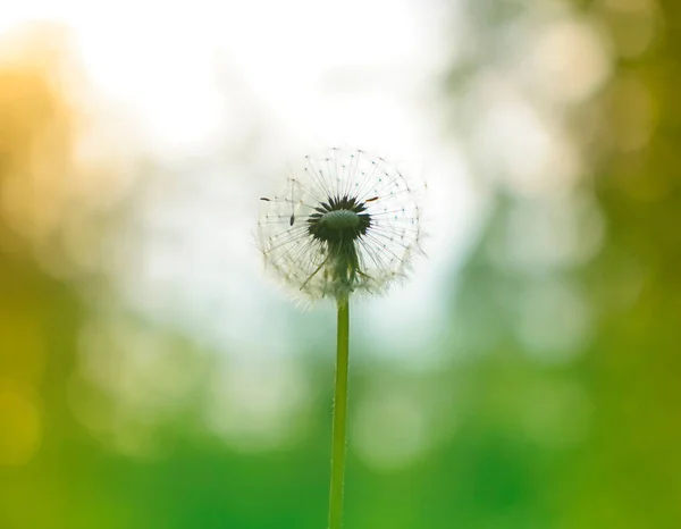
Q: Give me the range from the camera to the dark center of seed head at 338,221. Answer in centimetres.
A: 27.6 cm
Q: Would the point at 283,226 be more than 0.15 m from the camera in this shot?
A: yes
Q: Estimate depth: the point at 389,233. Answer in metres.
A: 0.305 m
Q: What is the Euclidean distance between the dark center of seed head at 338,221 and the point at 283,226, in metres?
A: 0.034 m
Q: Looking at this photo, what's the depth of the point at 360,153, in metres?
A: 0.307 m
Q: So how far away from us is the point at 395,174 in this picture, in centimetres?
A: 31.0 cm
